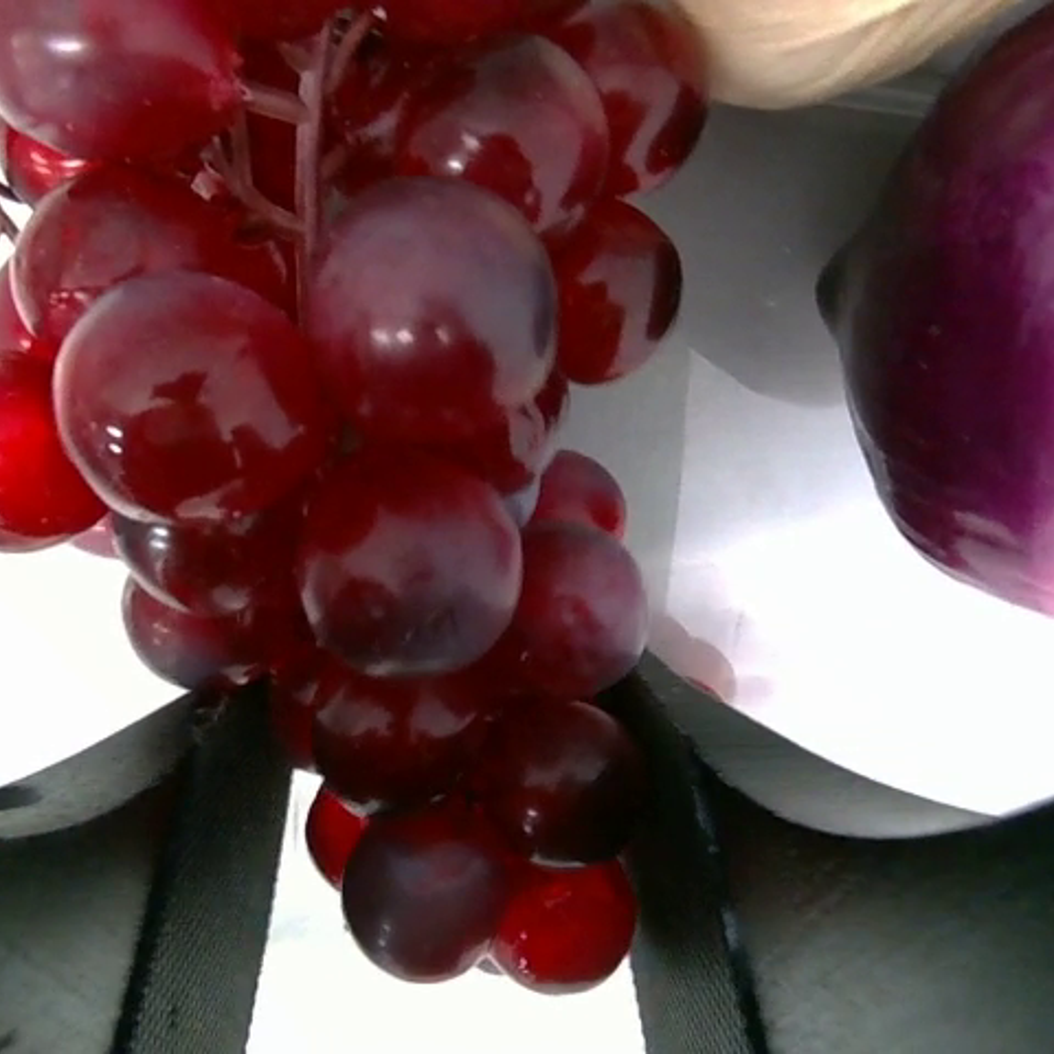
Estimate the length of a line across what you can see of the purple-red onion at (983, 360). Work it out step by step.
Real span ≈ 5.8 cm
Opposite edges: (983, 51), (983, 589)
Apparent span = 589 - 51 = 538 px
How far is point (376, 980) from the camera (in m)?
0.21
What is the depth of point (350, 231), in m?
0.07
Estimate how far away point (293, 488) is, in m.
0.08
